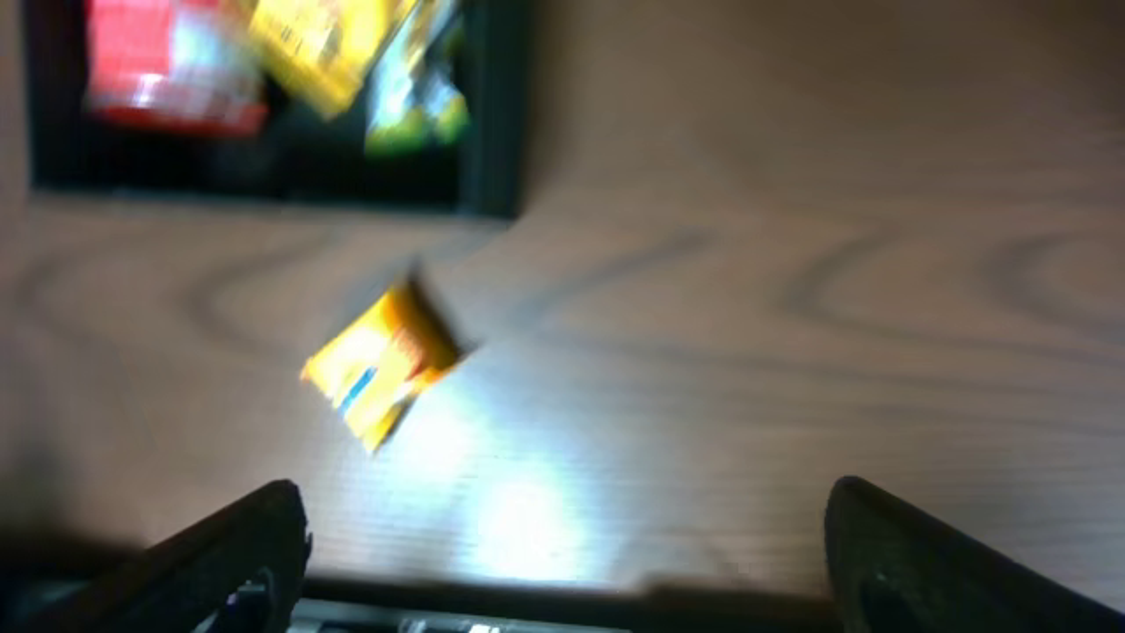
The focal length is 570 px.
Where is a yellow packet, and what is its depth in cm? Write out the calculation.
Position in the image: (396, 352)
Endpoints: (337, 408), (437, 317)
Apparent size = √((437 - 337)² + (408 - 317)²) = 135 px
Actual size ≈ 6.9 cm
Depth = focal length · actual size / apparent size = 570 · 6.9 / 135 = 29.1 cm
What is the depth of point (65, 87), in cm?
24.5
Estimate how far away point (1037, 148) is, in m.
0.26
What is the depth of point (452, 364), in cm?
29.8
